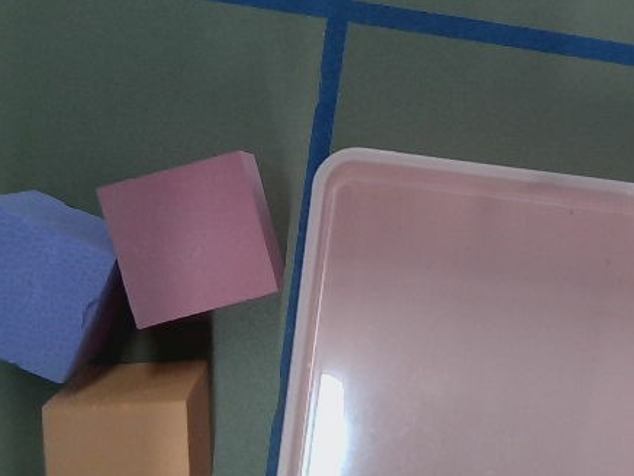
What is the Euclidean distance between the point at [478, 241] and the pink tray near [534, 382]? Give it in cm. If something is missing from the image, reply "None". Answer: roughly 8.0 centimetres
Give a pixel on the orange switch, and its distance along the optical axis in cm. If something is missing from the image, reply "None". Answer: None
